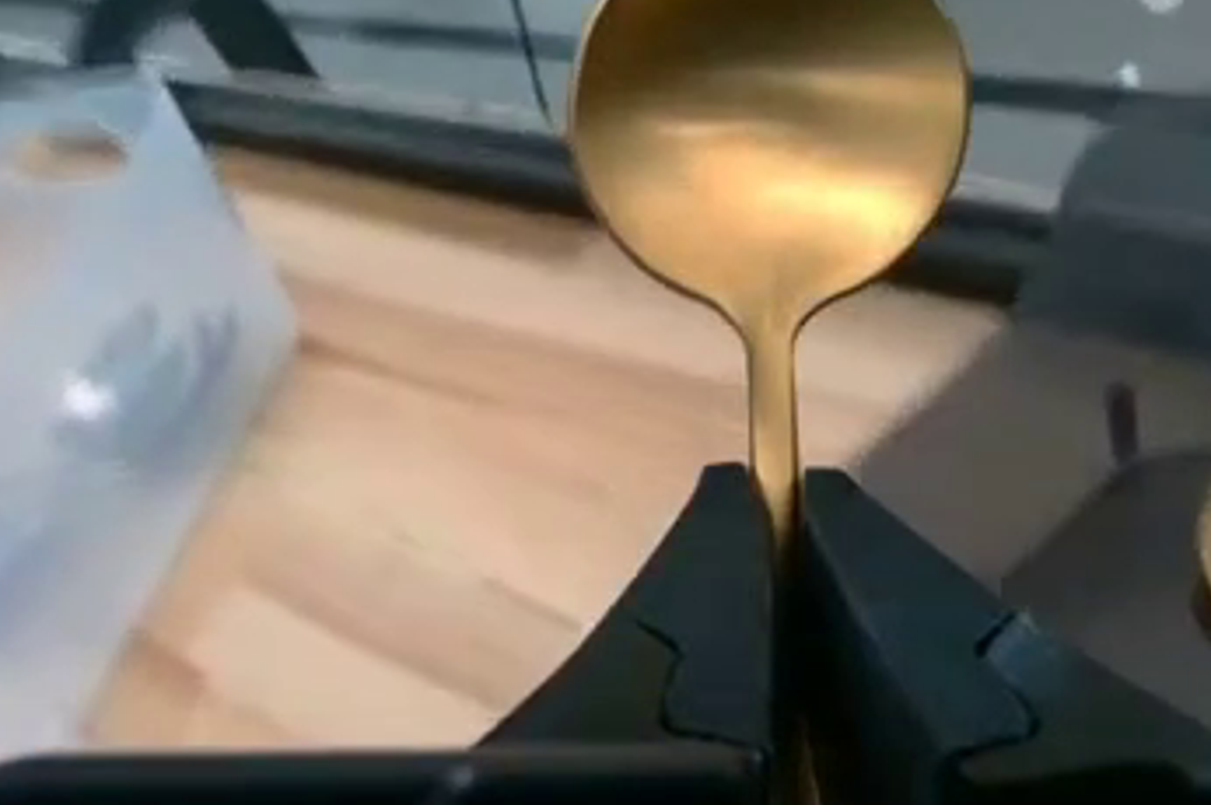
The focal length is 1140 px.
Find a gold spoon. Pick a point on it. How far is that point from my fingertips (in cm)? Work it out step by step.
Where the fingertips would meet: pixel (796, 511), depth ≈ 10.9 cm
Gold spoon: pixel (768, 106), depth ≈ 11.7 cm
Forward = object depth - fingertip depth = 11.7 - 10.9 = 0.8 cm
Right of the fingertips ≈ -0.2 cm
Down from the fingertips ≈ -4.0 cm
Distance = √(forward² + right² + down²) = √(0.8² + (-0.2)² + (-4.0)²) = 4.1 cm
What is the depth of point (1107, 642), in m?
0.21
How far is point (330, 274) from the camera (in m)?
0.37
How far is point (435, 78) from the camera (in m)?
2.00
